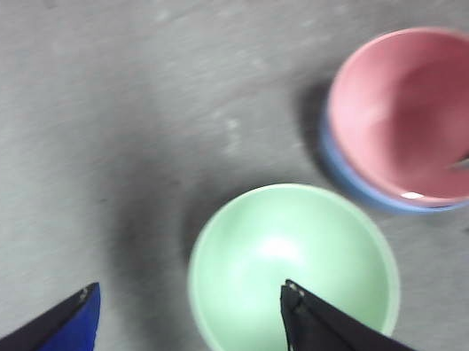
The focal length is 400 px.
Input: What distance lies between the red bowl located at <403, 115> and the tips of the gripper in inches? Roughly is fine.
Output: 14
Input: Please find the distance between the green bowl located at <274, 249> and the gripper's fingertips. Report lengths in inches. Roughly is fine.
Output: 10
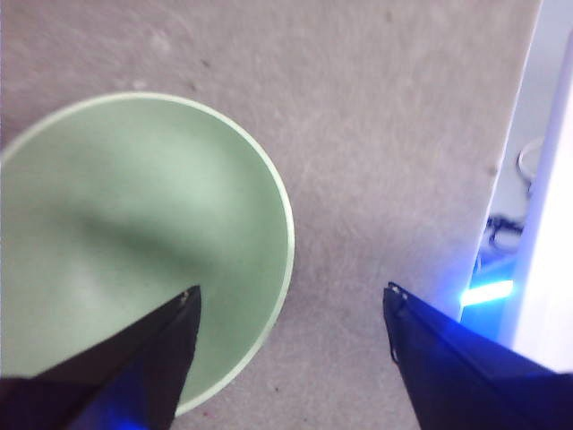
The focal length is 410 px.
Input: What distance lies between the green bowl located at <134, 243> and the tips of the gripper in inches? Roughly is fine.
Output: 7
